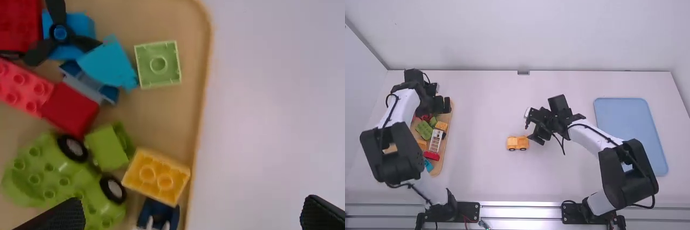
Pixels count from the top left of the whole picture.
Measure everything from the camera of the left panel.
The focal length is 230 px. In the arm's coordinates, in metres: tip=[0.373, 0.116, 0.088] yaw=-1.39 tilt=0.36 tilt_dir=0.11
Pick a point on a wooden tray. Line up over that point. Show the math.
Wooden tray: at (202, 92)
Going straight down, the gripper lands at: (189, 152)
Error right in the picture ≈ 0.011 m
Error up in the picture ≈ 0.054 m
Picture right, in the arm's axes = (cos(yaw), sin(yaw)) = (cos(-1.39), sin(-1.39)) = (0.180, -0.984)
Picture up, in the arm's axes = (-sin(yaw), cos(yaw)) = (0.984, 0.180)
Move = error right × picture right + error up × picture up = 0.011 × (0.180, -0.984) + 0.054 × (0.984, 0.180) = (0.055, -0.001) m
Goal = tip + move = (0.373, 0.116) + (0.055, -0.001) = (0.428, 0.115) m
Length of the move = √(0.055² + (-0.001)²) = 0.055 m
Lined up to begin with (within 0.02 m)? 0.055 ≥ 0.02, so no
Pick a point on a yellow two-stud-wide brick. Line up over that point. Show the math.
Yellow two-stud-wide brick: at (156, 176)
Going straight down, the gripper lands at: (189, 152)
Error right in the picture ≈ -0.028 m
Error up in the picture ≈ -0.016 m
Picture right, in the arm's axes = (cos(yaw), sin(yaw)) = (cos(-1.39), sin(-1.39)) = (0.180, -0.984)
Picture up, in the arm's axes = (-sin(yaw), cos(yaw)) = (0.984, 0.180)
Move = error right × picture right + error up × picture up = -0.028 × (0.180, -0.984) + (-0.016) × (0.984, 0.180) = (-0.021, 0.025) m
Goal = tip + move = (0.373, 0.116) + (-0.021, 0.025) = (0.352, 0.141) m
Length of the move = √((-0.021)² + 0.025²) = 0.033 m
Lined up to begin with (within 0.02 m)? 0.033 ≥ 0.02, so no
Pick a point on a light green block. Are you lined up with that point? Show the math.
Light green block: at (159, 65)
Going straight down, the gripper lands at: (189, 152)
Error right in the picture ≈ -0.024 m
Error up in the picture ≈ 0.074 m
Picture right, in the arm's axes = (cos(yaw), sin(yaw)) = (cos(-1.39), sin(-1.39)) = (0.180, -0.984)
Picture up, in the arm's axes = (-sin(yaw), cos(yaw)) = (0.984, 0.180)
Move = error right × picture right + error up × picture up = -0.024 × (0.180, -0.984) + 0.074 × (0.984, 0.180) = (0.068, 0.037) m
Goal = tip + move = (0.373, 0.116) + (0.068, 0.037) = (0.441, 0.153) m
Length of the move = √(0.068² + 0.037²) = 0.077 m
Lined up (within 0.02 m)? 0.077 ≥ 0.02, so no
